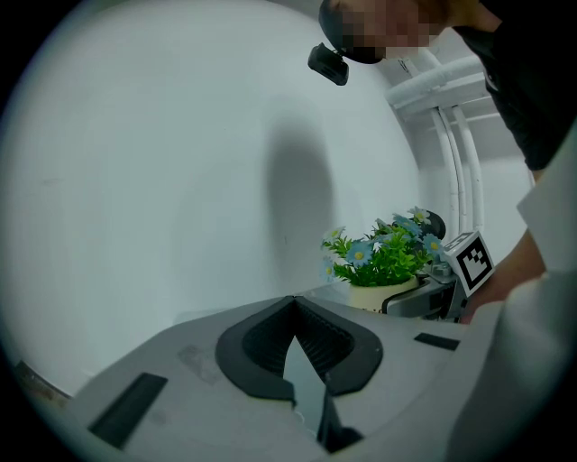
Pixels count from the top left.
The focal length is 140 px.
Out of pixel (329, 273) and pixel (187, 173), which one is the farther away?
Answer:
Pixel (187, 173).
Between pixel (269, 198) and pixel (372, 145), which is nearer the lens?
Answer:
Pixel (269, 198).
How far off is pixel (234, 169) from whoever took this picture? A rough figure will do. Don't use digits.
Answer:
Eleven inches.
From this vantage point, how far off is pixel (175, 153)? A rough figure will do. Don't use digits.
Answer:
Eight inches.
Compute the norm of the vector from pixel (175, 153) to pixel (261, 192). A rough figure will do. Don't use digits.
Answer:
Eight inches.
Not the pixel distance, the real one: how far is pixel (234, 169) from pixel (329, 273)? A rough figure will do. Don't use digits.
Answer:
Eleven inches.
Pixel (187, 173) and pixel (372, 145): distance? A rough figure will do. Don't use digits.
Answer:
Twenty-six inches.
